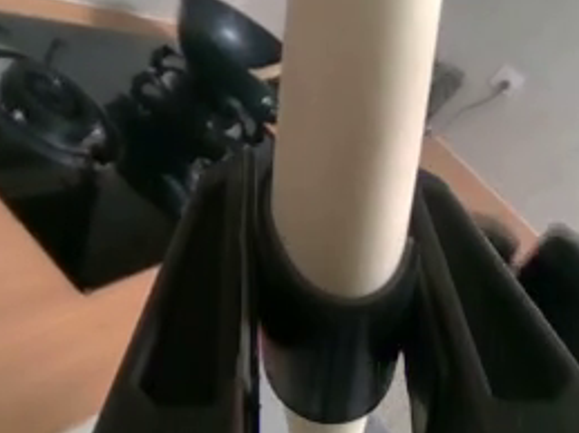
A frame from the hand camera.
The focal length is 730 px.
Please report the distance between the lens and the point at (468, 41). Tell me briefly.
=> Roughly 227.8 cm from the viewpoint.
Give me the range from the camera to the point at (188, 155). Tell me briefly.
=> 100.7 cm or so.
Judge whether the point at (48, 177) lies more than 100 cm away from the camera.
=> Nope
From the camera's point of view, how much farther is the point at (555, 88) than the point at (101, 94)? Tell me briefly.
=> Roughly 125.0 cm farther from the camera.
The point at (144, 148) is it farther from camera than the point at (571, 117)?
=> Nope
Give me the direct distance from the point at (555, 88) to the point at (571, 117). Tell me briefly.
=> It comes to 10.0 cm.
